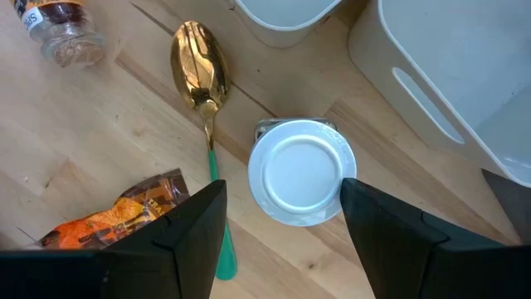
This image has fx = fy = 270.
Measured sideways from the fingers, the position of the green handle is 4 centimeters to the left.
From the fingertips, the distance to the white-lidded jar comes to 1 centimeter.
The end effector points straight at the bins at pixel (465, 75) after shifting 14 centimeters to the right and 4 centimeters up.
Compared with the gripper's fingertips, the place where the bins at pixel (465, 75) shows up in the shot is higher.
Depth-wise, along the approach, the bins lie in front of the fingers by 11 centimeters.
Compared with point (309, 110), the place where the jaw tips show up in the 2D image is lower.
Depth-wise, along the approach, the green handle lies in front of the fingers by 8 centimeters.
